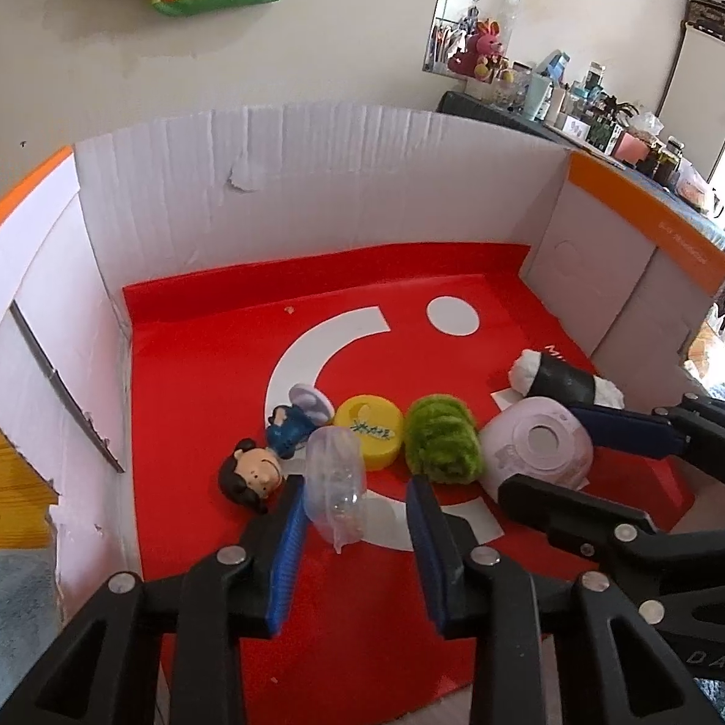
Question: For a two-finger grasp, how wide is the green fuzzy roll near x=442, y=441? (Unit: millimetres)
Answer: I'd put it at 28 millimetres.

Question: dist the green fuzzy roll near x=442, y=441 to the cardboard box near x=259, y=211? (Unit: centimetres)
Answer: Estimated: 13.3 centimetres.

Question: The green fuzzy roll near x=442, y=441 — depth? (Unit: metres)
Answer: 0.135 metres or so.

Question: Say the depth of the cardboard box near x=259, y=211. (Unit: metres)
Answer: The cardboard box near x=259, y=211 sits about 0.162 metres away.

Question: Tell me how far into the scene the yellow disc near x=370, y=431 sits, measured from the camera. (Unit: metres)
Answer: Roughly 0.145 metres from the viewpoint.

